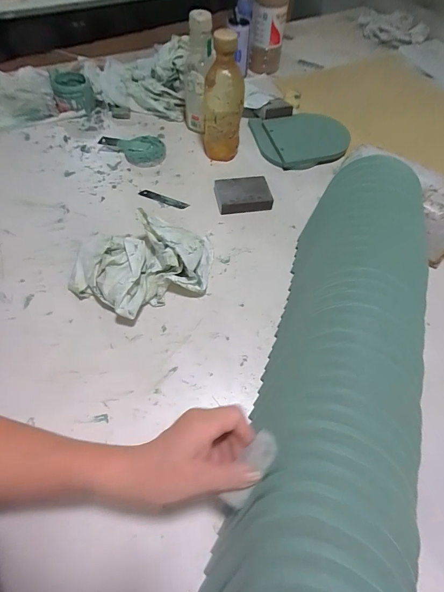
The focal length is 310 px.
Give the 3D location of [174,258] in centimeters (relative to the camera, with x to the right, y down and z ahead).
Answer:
(-7.0, -5.6, 46.8)

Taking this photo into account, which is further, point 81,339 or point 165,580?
point 81,339

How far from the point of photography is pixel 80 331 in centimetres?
46.5

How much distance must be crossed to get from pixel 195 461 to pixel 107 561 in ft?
0.569

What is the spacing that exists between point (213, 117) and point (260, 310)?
387 mm

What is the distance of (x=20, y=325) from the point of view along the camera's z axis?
1.526ft

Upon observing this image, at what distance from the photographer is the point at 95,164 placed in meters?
0.650

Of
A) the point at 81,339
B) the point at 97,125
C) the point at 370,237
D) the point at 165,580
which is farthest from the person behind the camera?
the point at 97,125

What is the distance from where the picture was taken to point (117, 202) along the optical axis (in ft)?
1.956

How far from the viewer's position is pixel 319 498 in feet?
0.877

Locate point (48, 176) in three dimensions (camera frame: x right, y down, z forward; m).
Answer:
(-0.346, -0.238, 0.626)

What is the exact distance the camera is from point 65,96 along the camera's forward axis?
700mm

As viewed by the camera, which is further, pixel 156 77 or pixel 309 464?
pixel 156 77

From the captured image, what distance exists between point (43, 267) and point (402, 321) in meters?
0.532

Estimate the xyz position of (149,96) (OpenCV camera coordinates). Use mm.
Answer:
(-167, -458, 722)

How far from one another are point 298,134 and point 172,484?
686 millimetres

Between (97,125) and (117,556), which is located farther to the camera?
(97,125)

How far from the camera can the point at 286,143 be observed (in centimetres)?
67.5

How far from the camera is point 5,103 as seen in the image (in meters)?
0.752

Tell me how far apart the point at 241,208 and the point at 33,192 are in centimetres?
40.3

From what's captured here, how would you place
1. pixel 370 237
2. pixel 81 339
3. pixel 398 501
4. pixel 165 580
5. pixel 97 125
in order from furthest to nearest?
pixel 97 125 → pixel 81 339 → pixel 370 237 → pixel 165 580 → pixel 398 501

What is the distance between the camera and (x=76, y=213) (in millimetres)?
583

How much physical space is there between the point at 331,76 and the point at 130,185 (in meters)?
0.622
